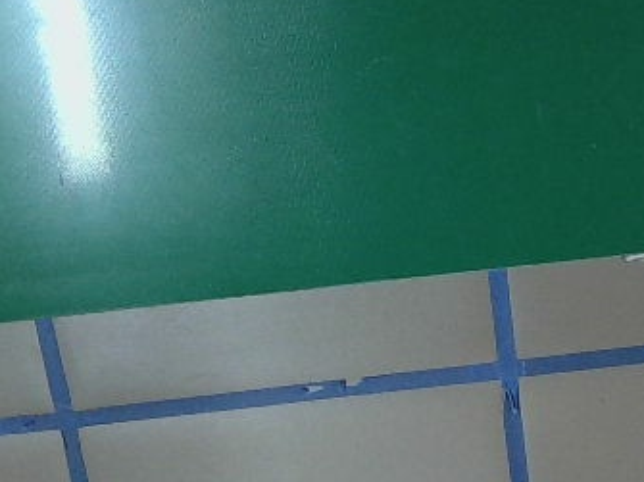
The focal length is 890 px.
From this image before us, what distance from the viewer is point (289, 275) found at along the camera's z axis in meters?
0.40

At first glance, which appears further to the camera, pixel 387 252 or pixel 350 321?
pixel 350 321

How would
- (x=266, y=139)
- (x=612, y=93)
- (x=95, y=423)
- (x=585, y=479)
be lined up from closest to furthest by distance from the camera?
(x=612, y=93)
(x=266, y=139)
(x=585, y=479)
(x=95, y=423)

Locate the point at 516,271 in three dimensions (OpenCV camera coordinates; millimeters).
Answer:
(102, 16, 462)

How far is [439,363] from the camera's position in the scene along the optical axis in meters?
0.48

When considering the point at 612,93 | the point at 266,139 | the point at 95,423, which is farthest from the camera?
the point at 95,423

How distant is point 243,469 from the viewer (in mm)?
512

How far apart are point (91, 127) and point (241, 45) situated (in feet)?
0.25

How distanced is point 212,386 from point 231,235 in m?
0.13

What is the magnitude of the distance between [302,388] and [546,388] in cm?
13.3

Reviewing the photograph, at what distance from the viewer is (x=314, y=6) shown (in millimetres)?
379

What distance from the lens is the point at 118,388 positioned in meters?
0.51

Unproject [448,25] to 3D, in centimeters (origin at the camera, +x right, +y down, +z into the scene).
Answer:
(5.3, -9.1, 37.2)

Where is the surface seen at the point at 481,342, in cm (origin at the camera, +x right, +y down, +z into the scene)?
(8.5, 5.5, 47.4)

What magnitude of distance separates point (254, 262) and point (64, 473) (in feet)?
0.68

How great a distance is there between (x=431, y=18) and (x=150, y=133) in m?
0.13

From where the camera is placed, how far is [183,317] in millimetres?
497

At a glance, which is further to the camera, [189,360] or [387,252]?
[189,360]

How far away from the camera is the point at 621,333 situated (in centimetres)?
46.1

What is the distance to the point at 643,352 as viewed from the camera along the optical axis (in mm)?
462

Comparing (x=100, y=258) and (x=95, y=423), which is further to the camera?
(x=95, y=423)

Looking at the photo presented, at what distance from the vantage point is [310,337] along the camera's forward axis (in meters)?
0.49

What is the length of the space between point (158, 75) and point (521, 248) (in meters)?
0.17
